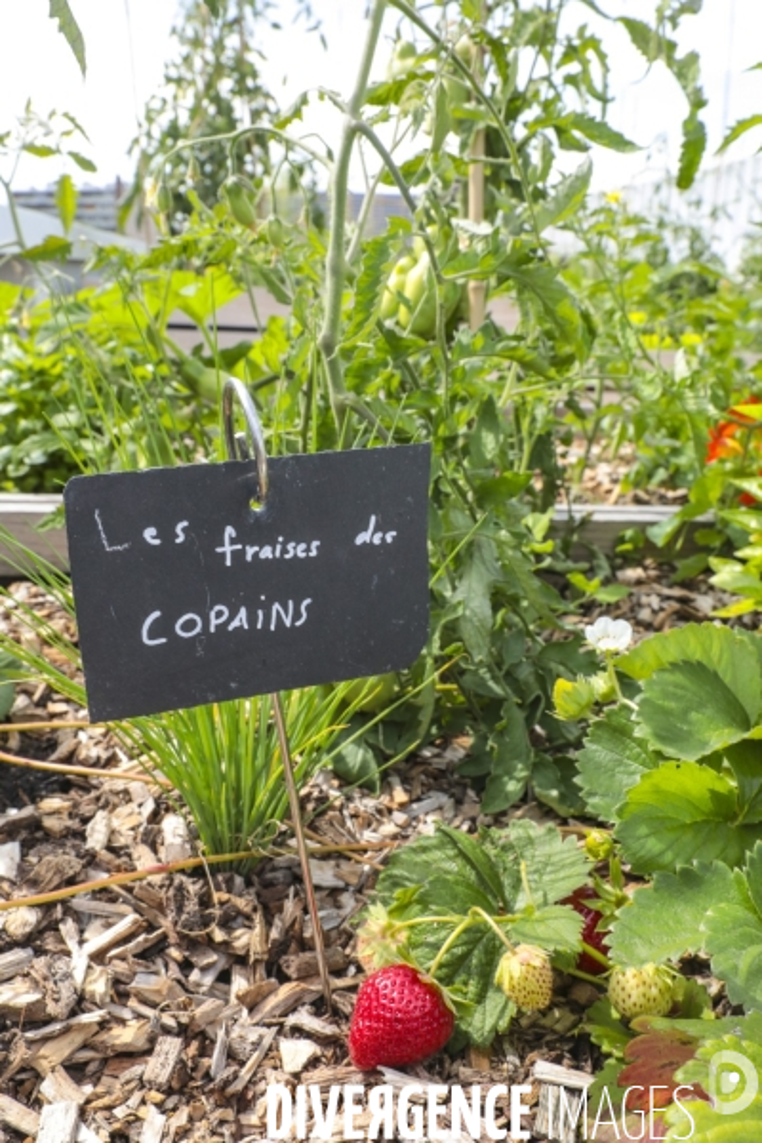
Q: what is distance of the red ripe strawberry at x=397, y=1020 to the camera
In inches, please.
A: Around 20.7 in.
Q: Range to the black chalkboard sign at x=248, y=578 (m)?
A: That's 0.502 m.
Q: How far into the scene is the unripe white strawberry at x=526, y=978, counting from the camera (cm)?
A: Its depth is about 51.8 cm.
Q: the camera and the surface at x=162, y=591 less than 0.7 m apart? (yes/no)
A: yes
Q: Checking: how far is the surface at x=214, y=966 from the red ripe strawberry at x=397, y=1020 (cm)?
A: Around 9.7 cm.
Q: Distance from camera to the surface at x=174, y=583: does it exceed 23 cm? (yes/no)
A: yes
